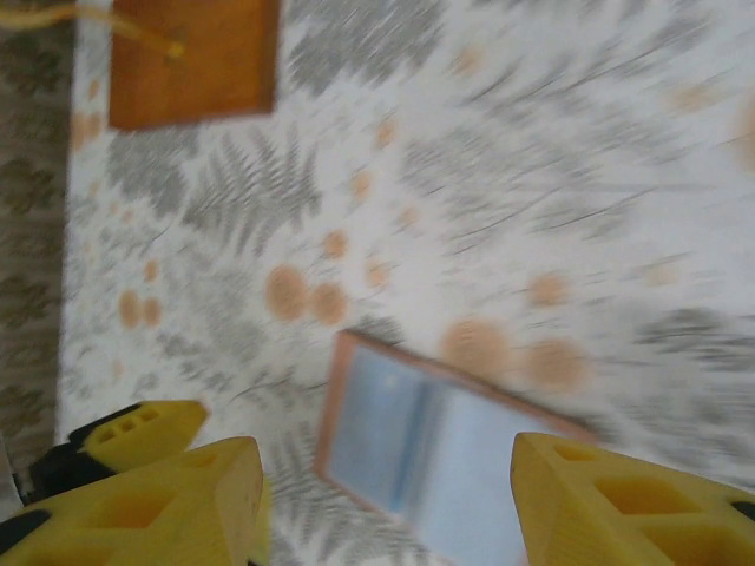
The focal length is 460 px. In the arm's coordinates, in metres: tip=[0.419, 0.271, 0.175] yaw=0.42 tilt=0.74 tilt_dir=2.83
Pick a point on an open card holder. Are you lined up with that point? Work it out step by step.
Open card holder: at (435, 454)
Spot straight below the gripper: (567, 360)
Offset right in the image ~ -0.069 m
Offset up in the image ~ -0.055 m
Image right, in the arm's axes = (cos(yaw), sin(yaw)) = (cos(0.42), sin(0.42)) = (0.913, 0.408)
Image up, in the arm's axes = (-sin(yaw), cos(yaw)) = (-0.408, 0.913)
Move = offset right * image right + offset up * image up = -0.069 * (0.913, 0.408) + (-0.055) * (-0.408, 0.913) = (-0.041, -0.078) m
New position = tip + move = (0.419, 0.271) + (-0.041, -0.078) = (0.378, 0.193) m
Distance to move = sqrt((-0.041)**2 + (-0.078)**2) = 0.088 m
Lined up (within 0.02 m)? 0.088 >= 0.02, so no
